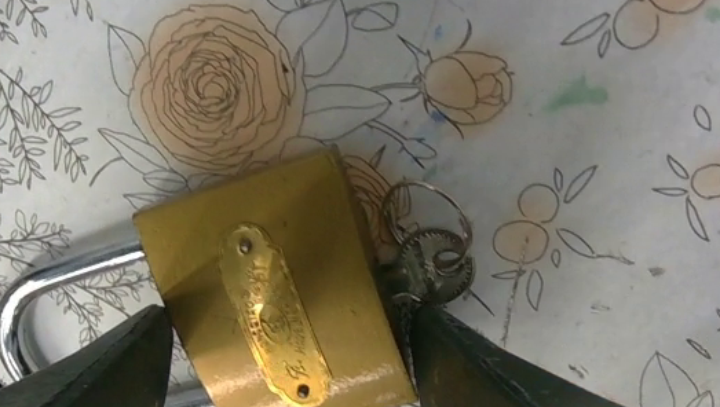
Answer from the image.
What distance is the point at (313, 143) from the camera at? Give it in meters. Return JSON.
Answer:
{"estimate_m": 0.141}
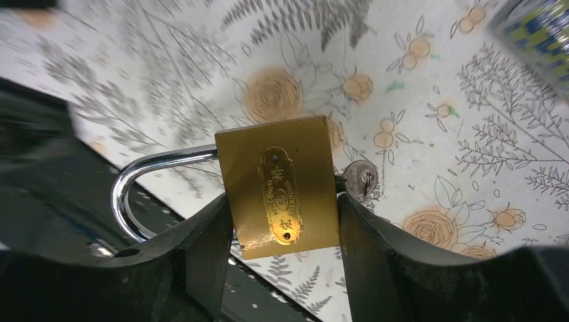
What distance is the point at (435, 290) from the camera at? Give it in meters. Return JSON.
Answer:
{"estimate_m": 0.050}
